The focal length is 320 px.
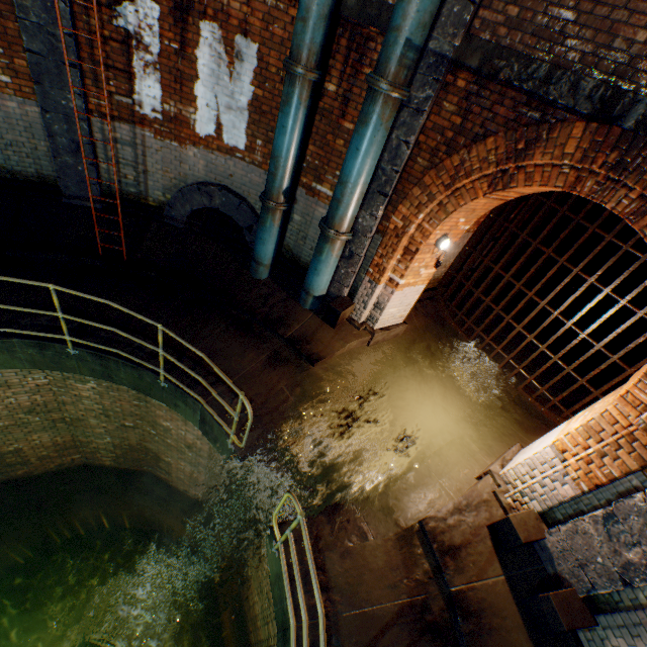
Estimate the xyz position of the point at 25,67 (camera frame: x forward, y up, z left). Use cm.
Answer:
(515, 408, 474)

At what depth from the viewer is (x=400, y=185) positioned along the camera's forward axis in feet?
17.0

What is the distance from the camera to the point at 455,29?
12.7ft

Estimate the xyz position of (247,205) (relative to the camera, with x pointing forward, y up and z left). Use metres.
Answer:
(6.47, 2.36, 1.53)

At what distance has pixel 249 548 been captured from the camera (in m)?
6.41

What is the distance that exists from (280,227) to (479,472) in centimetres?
562

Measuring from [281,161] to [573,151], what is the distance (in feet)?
13.0

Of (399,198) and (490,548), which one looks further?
(399,198)

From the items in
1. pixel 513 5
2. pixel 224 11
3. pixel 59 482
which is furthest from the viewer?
pixel 59 482

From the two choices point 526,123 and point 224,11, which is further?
point 224,11

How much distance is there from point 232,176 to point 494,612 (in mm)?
7843

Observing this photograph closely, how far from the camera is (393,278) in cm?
598

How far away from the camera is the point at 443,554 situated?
4.23m

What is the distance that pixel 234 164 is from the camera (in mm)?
6191

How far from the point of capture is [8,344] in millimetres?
4699

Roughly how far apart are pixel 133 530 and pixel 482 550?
12.5 meters

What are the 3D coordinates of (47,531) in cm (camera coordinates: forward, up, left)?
(1011, -649, 864)

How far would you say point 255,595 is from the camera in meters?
6.17

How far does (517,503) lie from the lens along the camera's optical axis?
4645 millimetres

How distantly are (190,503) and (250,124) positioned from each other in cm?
920

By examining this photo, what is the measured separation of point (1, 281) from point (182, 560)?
11106 millimetres

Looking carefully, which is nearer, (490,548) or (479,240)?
(490,548)

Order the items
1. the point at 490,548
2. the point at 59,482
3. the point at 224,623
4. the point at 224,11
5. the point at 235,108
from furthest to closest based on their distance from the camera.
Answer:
the point at 224,623
the point at 59,482
the point at 235,108
the point at 224,11
the point at 490,548
